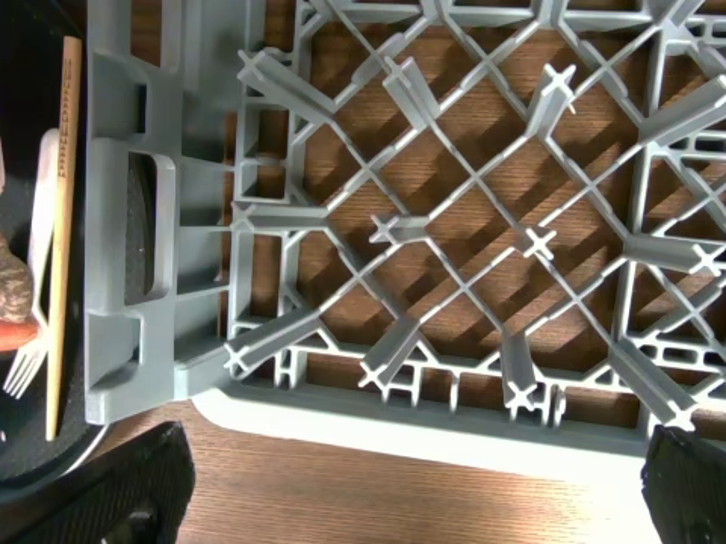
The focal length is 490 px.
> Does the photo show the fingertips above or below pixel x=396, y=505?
Above.
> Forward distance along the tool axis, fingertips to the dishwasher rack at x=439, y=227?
Roughly 175 millimetres.
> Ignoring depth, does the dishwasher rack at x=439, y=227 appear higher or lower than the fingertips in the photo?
Higher.
